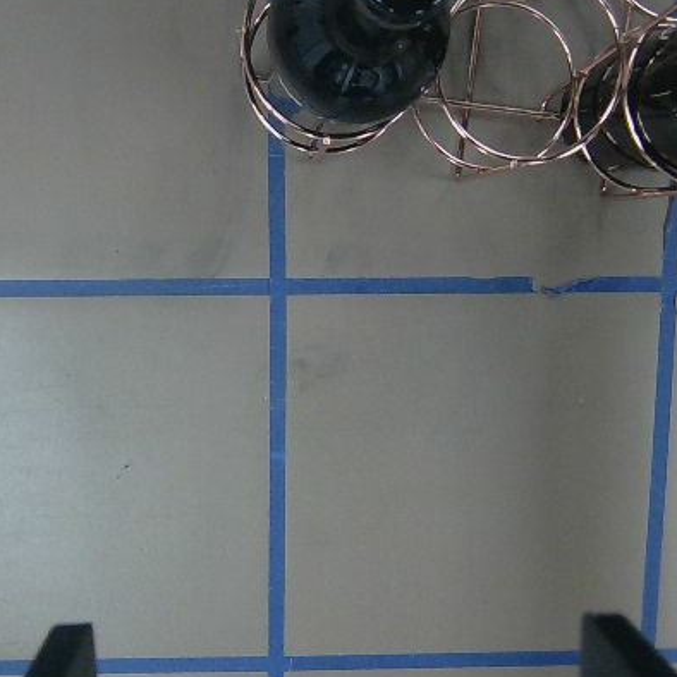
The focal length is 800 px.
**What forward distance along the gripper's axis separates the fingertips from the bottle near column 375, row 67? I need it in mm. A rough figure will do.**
151

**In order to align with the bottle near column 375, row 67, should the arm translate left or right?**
right

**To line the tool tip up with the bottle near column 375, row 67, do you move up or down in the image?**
up

